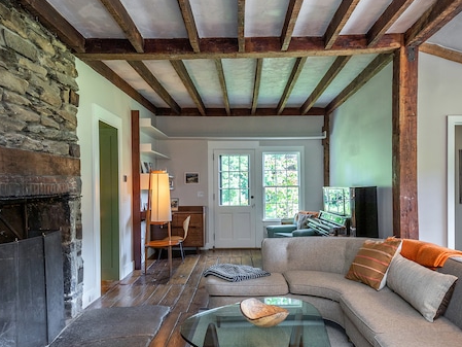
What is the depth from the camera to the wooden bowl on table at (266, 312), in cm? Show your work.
Opposite edges: (239, 303), (285, 319)
Real span across the line of sight ≈ 32.4 cm
Span in the image = √((285 − 239)² + (319 − 303)²) = 49 px
Focal length ≈ 320 px
Depth = focal length × real span ÷ span in the image = 320 × 32.4 ÷ 49 = 211.6 cm
